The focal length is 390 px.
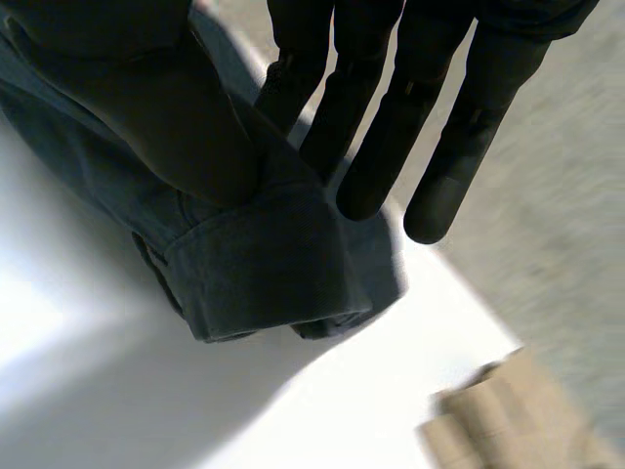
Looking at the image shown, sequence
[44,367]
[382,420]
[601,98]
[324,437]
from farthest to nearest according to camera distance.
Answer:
[601,98]
[382,420]
[324,437]
[44,367]

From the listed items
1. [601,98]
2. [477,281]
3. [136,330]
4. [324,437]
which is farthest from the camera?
[477,281]

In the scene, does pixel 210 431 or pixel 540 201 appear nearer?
pixel 210 431

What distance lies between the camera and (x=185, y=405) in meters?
0.21

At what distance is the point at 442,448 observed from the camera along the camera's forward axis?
1.006ft

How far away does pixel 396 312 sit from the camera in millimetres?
445

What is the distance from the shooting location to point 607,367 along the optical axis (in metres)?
0.61

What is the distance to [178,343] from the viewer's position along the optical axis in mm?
228

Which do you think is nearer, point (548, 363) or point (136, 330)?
point (136, 330)

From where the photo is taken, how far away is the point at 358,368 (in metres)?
0.33

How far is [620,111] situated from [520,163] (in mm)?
145

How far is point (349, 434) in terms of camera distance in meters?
0.27

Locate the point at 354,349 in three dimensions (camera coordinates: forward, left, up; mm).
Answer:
(343, -41, -105)

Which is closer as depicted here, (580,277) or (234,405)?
(234,405)

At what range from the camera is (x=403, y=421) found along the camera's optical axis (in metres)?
0.32

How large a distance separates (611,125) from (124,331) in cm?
69.1

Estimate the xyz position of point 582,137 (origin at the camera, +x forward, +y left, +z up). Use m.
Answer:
(0.586, -0.421, 0.145)

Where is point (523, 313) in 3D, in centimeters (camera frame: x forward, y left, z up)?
(66.4, -37.3, -14.2)

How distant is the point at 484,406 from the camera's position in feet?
1.04

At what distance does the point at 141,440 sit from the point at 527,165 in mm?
659

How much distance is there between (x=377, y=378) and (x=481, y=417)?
0.291 ft

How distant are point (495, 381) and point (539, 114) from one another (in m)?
0.46

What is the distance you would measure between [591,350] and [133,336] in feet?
2.32
